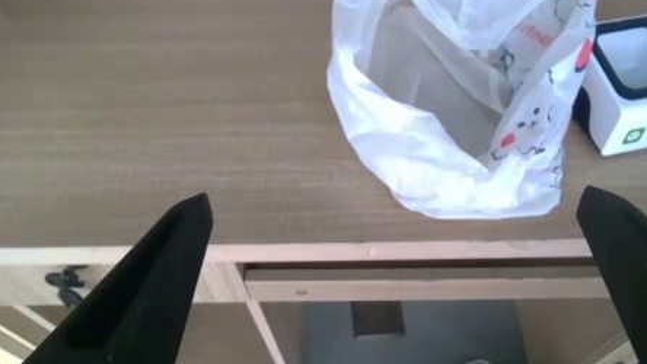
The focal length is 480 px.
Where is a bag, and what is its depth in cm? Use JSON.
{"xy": [462, 29], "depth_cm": 48.4}
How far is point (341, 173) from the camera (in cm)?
41.3
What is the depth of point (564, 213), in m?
0.39
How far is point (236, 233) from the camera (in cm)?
37.8
